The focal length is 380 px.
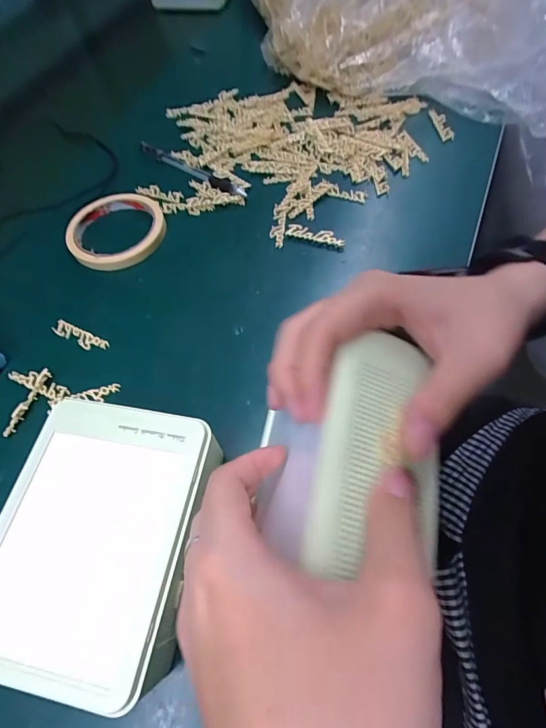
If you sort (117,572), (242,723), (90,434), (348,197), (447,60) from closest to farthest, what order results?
(242,723) < (117,572) < (90,434) < (348,197) < (447,60)

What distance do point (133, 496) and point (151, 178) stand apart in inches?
13.32

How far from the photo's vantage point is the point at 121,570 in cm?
20.0

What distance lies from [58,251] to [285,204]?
0.247 meters

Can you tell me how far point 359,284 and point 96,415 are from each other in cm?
17.2

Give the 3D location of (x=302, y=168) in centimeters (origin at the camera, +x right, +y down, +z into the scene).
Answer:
(3.1, -20.5, 40.2)

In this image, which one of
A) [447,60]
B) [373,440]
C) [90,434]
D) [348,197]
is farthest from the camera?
[447,60]

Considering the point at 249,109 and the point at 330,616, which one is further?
the point at 249,109

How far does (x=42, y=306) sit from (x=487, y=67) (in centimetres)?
53.5

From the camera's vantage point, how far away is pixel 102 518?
0.215 meters

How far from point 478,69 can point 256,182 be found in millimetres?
281

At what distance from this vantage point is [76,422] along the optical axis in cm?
23.4

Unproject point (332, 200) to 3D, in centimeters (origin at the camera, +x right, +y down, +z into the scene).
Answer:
(5.9, -16.3, 38.1)

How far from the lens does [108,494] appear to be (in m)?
0.220

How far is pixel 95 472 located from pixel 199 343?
13.1 centimetres

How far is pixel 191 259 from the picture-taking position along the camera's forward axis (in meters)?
0.366

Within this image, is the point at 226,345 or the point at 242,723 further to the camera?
the point at 226,345

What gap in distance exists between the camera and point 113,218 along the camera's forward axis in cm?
40.8

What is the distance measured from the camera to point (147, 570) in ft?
0.648

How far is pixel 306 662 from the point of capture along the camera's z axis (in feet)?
0.310

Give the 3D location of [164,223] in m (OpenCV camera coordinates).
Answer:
(-0.108, -0.140, 0.383)

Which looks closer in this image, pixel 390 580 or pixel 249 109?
pixel 390 580

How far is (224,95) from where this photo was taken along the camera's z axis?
1.553 feet
